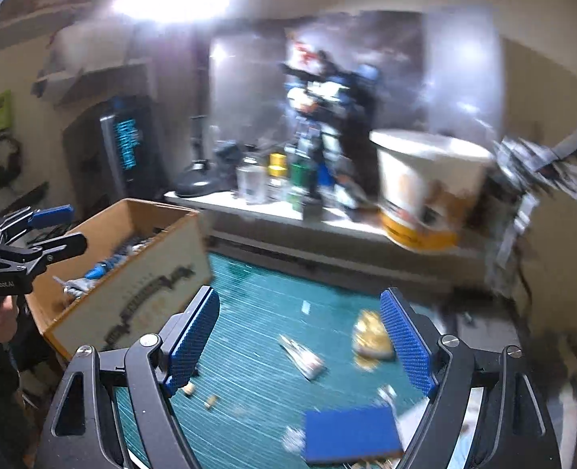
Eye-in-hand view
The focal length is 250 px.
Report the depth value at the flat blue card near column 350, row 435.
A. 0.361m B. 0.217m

B.

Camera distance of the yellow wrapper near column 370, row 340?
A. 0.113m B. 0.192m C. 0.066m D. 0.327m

D.

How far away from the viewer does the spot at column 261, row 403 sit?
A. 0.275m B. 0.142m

A.

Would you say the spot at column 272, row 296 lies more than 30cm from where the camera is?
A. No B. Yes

B.

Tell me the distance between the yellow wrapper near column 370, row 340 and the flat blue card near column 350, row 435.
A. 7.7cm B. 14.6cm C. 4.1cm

B.

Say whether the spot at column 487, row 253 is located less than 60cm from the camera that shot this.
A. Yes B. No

A.

